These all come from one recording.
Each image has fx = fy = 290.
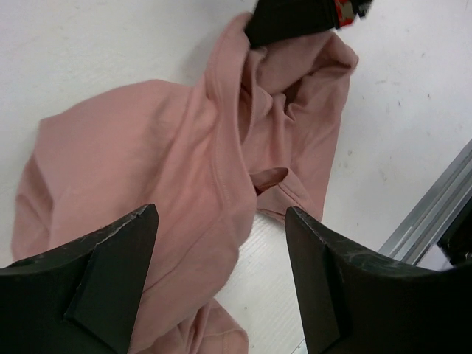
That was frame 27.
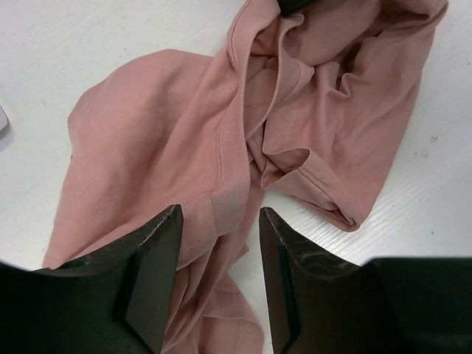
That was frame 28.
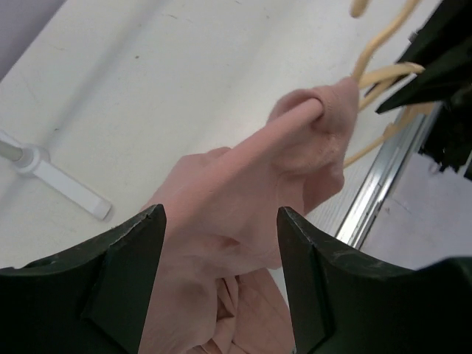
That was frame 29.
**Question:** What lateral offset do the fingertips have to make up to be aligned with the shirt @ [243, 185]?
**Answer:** right 0.6 inches

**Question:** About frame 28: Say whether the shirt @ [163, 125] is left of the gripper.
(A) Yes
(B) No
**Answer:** (A) Yes

